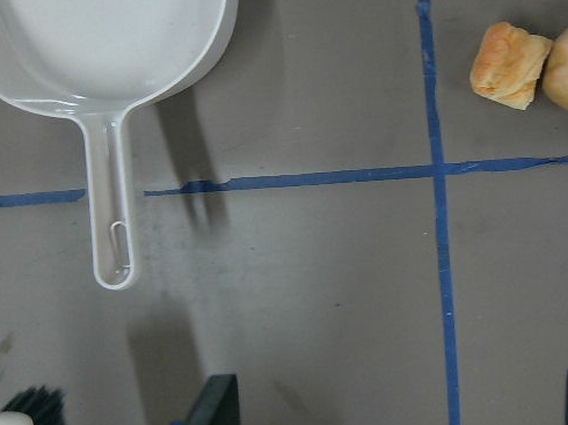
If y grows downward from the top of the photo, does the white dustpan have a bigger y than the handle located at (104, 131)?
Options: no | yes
no
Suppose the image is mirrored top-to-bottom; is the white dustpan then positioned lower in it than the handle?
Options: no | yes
yes
